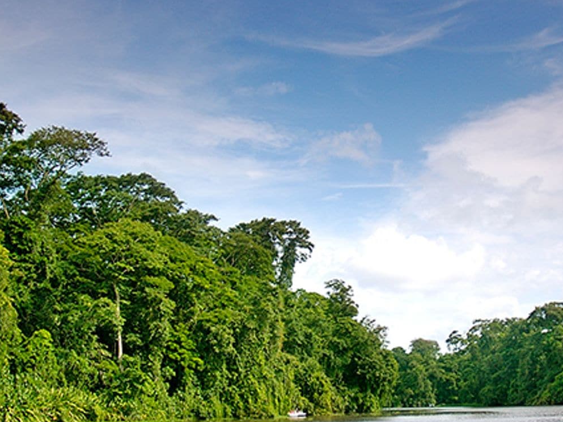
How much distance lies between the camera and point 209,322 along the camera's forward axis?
183ft

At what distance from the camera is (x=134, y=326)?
174 ft

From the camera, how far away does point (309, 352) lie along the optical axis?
7114 centimetres

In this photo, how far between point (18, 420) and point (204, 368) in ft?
53.4

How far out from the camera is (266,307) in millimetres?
59833

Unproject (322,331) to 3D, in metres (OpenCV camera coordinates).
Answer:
(3.93, 11.51, 74.91)

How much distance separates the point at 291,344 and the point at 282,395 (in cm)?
860

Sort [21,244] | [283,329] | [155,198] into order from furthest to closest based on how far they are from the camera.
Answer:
[155,198] > [283,329] > [21,244]

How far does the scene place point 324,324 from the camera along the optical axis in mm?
75283

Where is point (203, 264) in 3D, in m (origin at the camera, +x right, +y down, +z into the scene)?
(-5.63, 3.96, 59.08)

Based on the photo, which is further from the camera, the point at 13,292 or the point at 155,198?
the point at 155,198

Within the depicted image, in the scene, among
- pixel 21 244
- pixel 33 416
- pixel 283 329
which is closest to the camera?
pixel 33 416

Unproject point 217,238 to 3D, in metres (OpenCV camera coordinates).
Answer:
(-5.87, 2.63, 74.76)

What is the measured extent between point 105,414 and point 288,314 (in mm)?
24273

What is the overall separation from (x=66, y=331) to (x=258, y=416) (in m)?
16.4

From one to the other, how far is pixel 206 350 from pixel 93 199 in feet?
59.4

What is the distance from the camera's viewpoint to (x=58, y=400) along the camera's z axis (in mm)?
44329

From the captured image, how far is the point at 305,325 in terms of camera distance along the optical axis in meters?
72.0

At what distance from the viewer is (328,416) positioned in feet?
213

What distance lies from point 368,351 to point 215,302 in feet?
79.7

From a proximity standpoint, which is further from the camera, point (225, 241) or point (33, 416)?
point (225, 241)

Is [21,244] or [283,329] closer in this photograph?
[21,244]

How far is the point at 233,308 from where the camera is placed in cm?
5971
